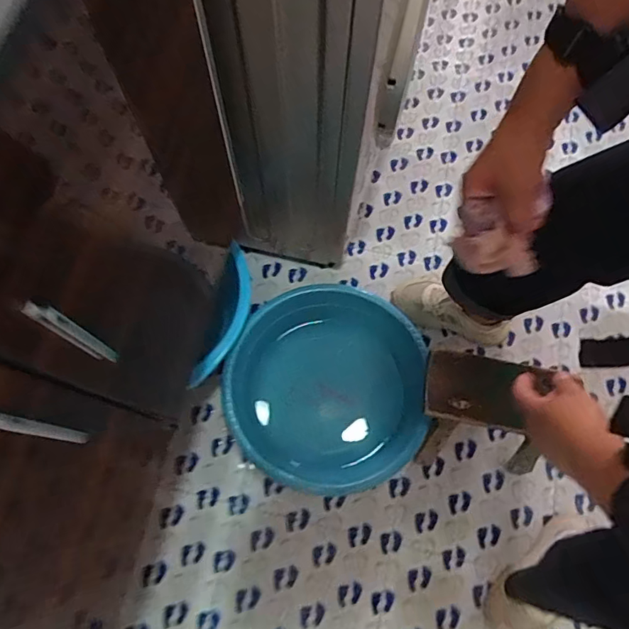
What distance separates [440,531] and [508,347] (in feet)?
1.341

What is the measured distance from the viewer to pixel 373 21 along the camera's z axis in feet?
1.663

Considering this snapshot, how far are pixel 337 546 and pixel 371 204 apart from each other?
76.0 cm

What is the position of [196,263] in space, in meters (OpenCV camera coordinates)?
(-0.278, -0.121, 1.099)

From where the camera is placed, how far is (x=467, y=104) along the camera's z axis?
1.273 m

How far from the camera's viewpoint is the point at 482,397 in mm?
753

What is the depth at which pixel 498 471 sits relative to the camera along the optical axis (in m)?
0.921

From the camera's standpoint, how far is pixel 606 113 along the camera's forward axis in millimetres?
349

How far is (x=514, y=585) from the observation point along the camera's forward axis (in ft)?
2.330

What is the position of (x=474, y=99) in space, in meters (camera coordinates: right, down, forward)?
(0.435, -0.584, 1.269)

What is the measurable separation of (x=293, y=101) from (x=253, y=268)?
391mm

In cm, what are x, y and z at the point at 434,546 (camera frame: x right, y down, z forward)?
(22.6, 43.7, 88.1)

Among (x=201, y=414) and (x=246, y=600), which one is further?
(x=201, y=414)

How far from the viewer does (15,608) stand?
0.840 m

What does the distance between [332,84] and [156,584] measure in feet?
2.940

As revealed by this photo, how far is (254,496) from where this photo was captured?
910mm

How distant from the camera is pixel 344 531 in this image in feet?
2.909

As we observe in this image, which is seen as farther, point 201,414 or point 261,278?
point 261,278

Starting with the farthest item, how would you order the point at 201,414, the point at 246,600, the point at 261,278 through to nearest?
the point at 261,278 > the point at 201,414 > the point at 246,600

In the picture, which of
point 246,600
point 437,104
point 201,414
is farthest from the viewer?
point 437,104

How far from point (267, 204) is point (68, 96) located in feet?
1.900

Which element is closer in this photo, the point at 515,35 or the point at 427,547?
the point at 427,547

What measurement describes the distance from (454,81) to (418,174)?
1.105 ft
